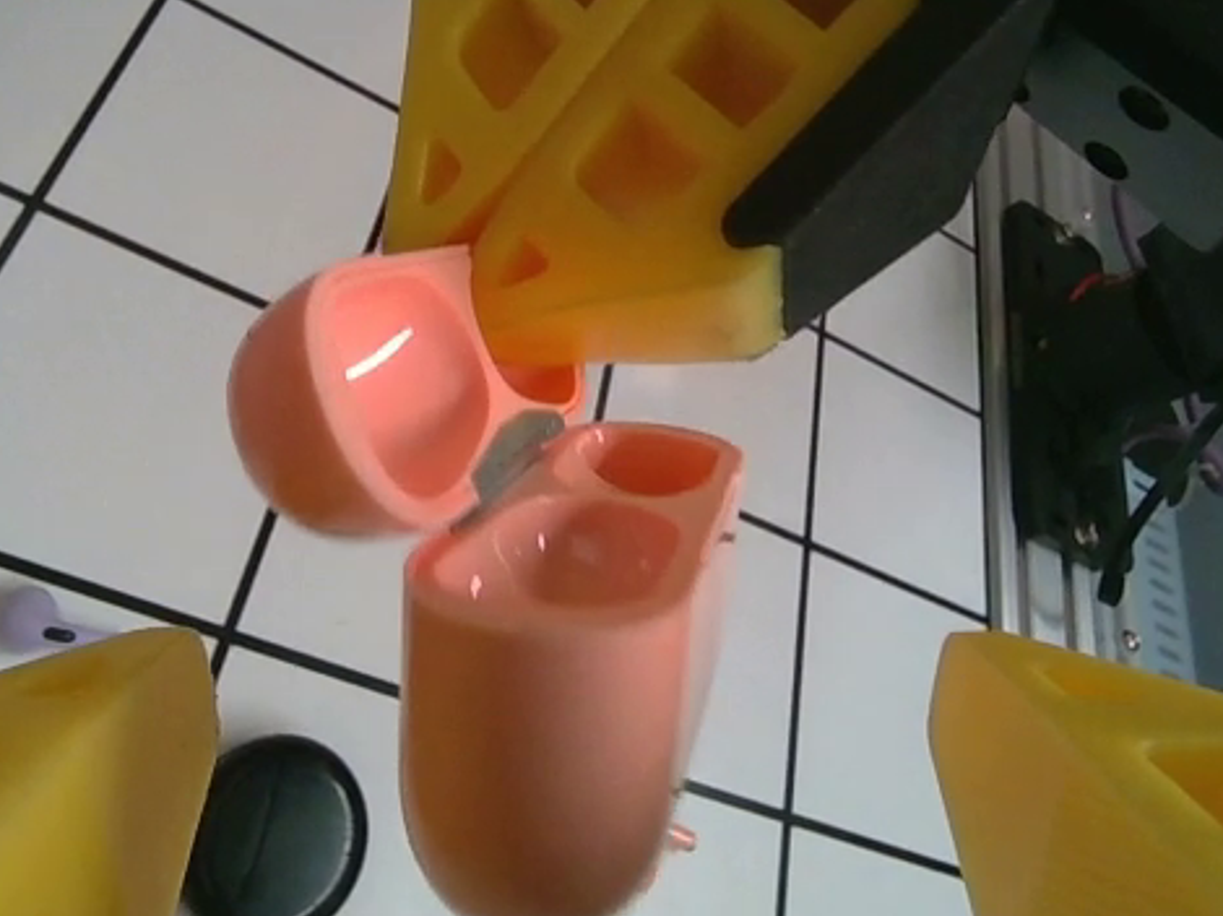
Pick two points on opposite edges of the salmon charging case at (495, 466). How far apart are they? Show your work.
Real span ≈ 5.1 cm
Edges: (403, 256), (663, 849)
Apparent span = √((663 − 403)² + (849 − 256)²) = 647 px
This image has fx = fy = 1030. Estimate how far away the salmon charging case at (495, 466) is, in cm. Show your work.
Depth = focal length × real span ÷ apparent span = 1030 × 5.1 ÷ 647 = 8.1 cm
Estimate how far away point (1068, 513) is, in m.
0.479
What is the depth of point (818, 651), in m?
0.385
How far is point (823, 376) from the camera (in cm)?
44.7
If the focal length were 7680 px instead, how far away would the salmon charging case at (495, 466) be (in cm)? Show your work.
Depth = focal length × real span ÷ apparent span = 7680 × 5.1 ÷ 647 = 60.5 cm
